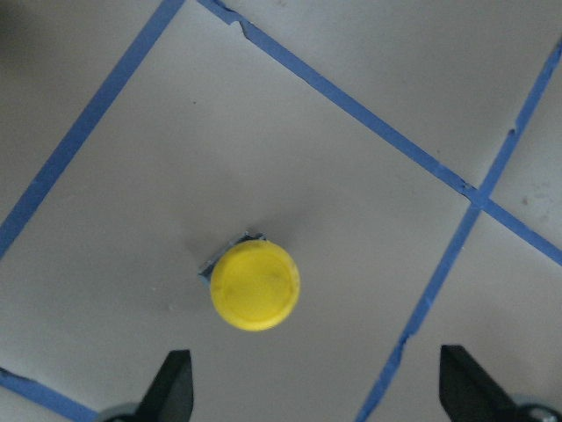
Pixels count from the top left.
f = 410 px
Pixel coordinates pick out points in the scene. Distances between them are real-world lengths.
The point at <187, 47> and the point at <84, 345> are 7.2 inches apart.
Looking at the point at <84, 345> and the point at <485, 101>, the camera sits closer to the point at <84, 345>.
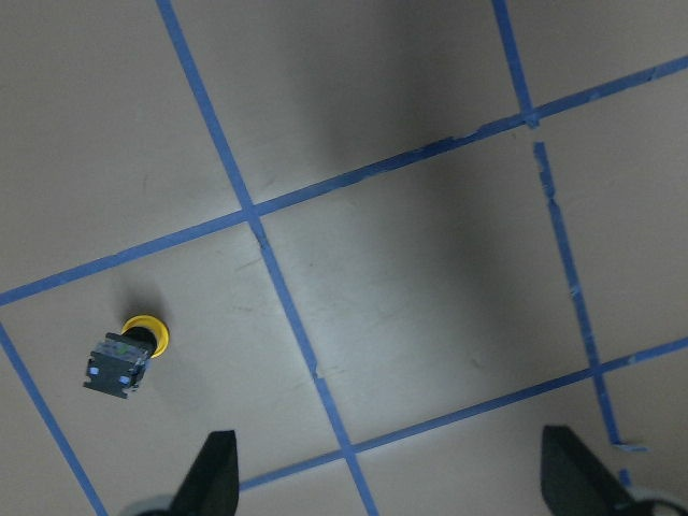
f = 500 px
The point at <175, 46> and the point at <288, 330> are 9.7 inches apart.
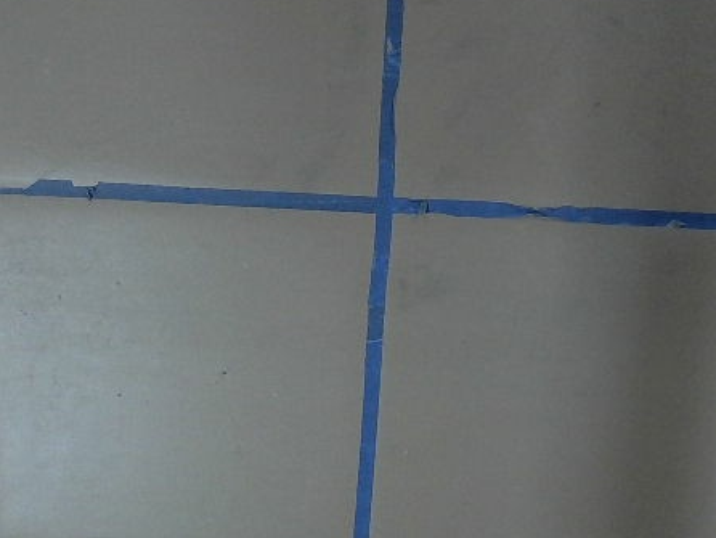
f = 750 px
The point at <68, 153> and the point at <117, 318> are 4.1 inches apart.
